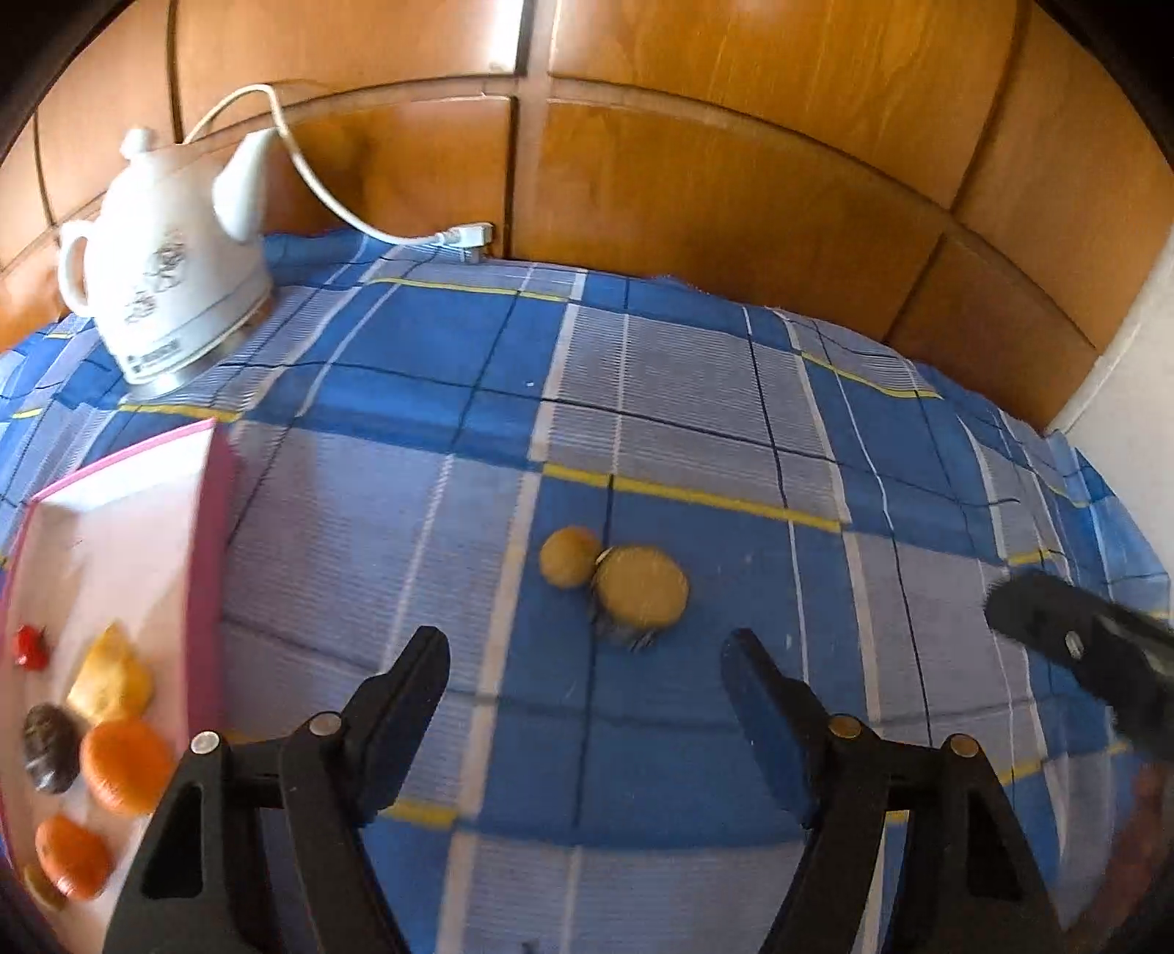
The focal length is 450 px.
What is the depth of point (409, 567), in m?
0.173
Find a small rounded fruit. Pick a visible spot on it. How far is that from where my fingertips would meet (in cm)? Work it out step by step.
Where the fingertips would meet: at (583, 629), depth ≈ 13.1 cm
Small rounded fruit: at (566, 557), depth ≈ 16.8 cm
Forward = object depth - fingertip depth = 16.8 - 13.1 = 3.7 cm
Right of the fingertips ≈ -0.6 cm
Down from the fingertips ≈ -1.8 cm
Total distance = √(forward² + right² + down²) = √(3.7² + (-0.6)² + (-1.8)²) = 4.2 cm
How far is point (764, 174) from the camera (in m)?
0.260
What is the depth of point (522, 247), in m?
0.344
